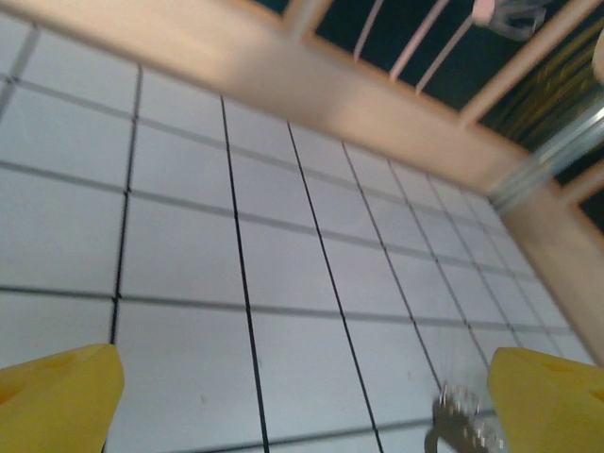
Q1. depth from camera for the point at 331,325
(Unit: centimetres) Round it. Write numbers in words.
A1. thirty-four centimetres

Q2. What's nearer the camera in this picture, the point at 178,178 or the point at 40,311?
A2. the point at 40,311

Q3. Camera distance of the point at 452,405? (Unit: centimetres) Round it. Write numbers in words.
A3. thirty-five centimetres

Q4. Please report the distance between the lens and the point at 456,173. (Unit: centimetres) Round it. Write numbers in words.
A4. seventy-five centimetres

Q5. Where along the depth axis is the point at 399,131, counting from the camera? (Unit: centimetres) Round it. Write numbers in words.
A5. sixty-three centimetres

